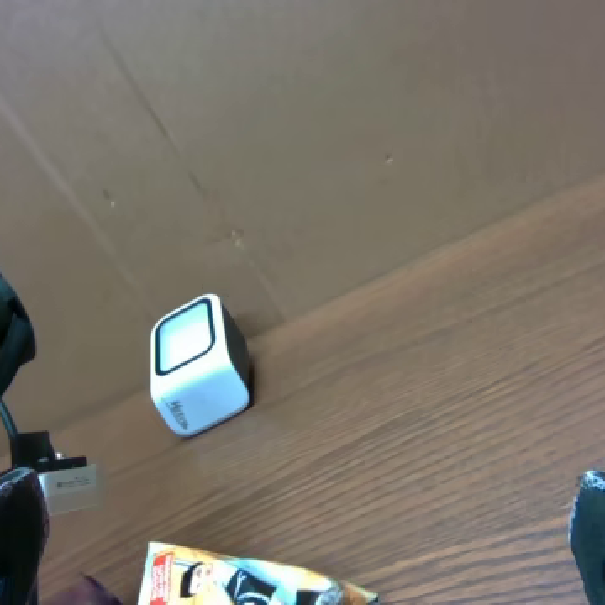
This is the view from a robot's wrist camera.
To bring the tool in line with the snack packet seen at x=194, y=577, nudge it left.
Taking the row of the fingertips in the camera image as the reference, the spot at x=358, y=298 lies above it.
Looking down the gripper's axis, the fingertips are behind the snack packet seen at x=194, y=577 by 4.9 in.
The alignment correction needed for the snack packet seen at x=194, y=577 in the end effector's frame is 2.3 in to the left and 7.0 in down.
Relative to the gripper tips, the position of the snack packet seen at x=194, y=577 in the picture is lower.
